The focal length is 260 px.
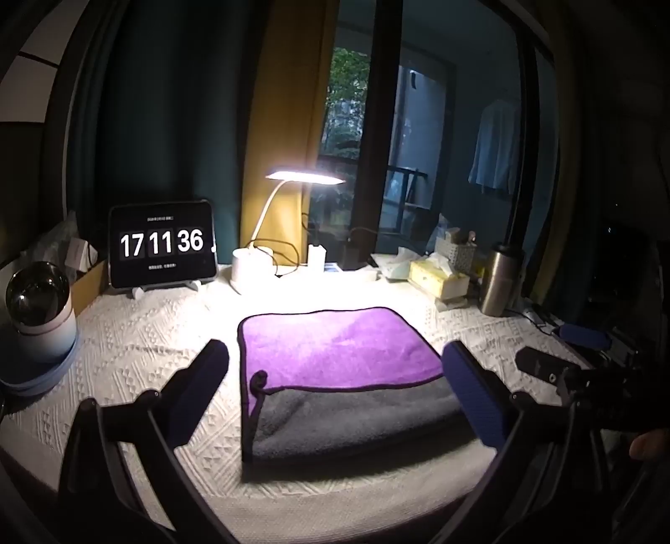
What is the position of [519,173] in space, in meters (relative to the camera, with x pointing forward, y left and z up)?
(0.934, -0.905, 0.471)

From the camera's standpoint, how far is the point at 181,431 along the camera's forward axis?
0.065 m

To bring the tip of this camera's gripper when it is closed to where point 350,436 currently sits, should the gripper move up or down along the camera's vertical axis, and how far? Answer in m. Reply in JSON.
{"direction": "down", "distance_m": 0.128}

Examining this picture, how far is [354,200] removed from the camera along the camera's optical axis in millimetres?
788

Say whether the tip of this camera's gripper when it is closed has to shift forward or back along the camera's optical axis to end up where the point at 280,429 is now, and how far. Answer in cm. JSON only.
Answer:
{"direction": "forward", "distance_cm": 9.0}

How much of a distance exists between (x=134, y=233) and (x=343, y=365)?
48.4 centimetres

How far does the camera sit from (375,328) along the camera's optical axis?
44.3cm

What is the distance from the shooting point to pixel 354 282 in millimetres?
627

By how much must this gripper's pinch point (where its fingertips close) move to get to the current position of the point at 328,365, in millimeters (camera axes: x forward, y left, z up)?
(208, 6, -97)

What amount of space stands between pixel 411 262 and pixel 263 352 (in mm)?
459

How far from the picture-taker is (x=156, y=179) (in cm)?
45.7

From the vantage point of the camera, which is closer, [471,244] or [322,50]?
[322,50]

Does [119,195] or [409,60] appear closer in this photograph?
[119,195]

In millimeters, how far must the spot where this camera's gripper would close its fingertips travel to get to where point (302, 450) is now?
151

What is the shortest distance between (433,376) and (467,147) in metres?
2.253

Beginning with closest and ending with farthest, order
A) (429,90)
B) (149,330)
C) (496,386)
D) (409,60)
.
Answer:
(496,386) < (149,330) < (409,60) < (429,90)

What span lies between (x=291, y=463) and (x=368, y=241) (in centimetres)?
68.3

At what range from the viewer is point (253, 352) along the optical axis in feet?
1.123

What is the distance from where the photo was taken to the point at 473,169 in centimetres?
181.0

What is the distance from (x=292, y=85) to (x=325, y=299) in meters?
0.465

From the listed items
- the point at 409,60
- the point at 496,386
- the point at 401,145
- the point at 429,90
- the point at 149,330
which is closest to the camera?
the point at 496,386

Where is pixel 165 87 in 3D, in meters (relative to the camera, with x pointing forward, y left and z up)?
(0.366, 0.371, 0.406)

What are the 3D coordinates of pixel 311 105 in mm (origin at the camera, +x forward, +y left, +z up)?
(473, 47, 358)

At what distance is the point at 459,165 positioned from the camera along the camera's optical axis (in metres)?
2.019

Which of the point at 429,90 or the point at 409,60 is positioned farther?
the point at 429,90

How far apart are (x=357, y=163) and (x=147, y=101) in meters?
0.646

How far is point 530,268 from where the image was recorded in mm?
1019
